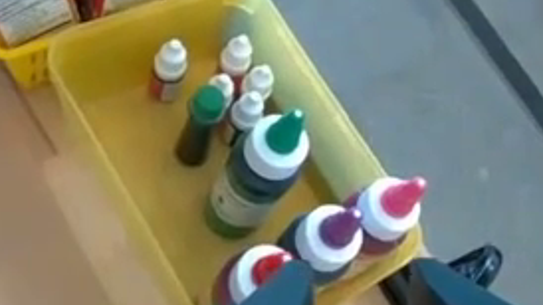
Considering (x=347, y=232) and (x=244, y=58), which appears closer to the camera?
(x=347, y=232)

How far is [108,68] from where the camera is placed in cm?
36.3

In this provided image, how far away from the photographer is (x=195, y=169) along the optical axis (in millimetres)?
384

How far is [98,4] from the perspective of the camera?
346 millimetres

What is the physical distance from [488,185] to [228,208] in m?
1.275

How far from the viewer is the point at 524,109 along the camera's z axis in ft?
5.357

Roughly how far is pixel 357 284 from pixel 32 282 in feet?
0.542

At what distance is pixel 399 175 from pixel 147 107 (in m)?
1.110

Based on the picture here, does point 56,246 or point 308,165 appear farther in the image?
point 308,165

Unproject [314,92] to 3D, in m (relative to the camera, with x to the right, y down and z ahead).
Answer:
(0.024, -0.033, 0.358)

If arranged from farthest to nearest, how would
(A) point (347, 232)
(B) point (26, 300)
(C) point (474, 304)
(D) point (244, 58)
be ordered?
(D) point (244, 58)
(B) point (26, 300)
(A) point (347, 232)
(C) point (474, 304)

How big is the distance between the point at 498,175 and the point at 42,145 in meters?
1.338

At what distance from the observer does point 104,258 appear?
348mm

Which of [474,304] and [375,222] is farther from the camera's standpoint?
[375,222]

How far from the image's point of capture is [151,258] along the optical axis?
328 mm

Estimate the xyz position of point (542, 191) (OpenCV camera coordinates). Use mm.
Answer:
(665, 95, 1535)

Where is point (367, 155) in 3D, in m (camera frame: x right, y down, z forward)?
(0.052, 0.002, 0.342)

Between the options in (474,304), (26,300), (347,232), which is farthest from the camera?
(26,300)

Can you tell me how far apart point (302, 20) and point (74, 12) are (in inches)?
49.30

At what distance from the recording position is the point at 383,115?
58.92 inches

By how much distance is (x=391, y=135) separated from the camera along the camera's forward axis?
1.481 m

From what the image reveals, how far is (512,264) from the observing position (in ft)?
4.655

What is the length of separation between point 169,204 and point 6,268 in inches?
3.54
